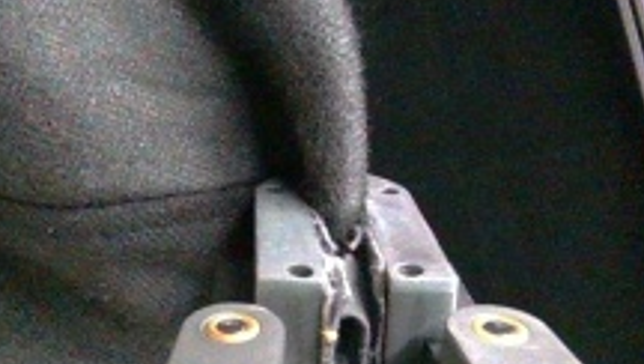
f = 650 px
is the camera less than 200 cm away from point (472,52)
Yes.

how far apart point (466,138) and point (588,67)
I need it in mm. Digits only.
253

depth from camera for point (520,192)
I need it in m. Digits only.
1.281

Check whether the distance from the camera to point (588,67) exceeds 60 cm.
Yes.

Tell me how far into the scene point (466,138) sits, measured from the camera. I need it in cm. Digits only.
132.2

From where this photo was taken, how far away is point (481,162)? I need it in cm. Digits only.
131.0

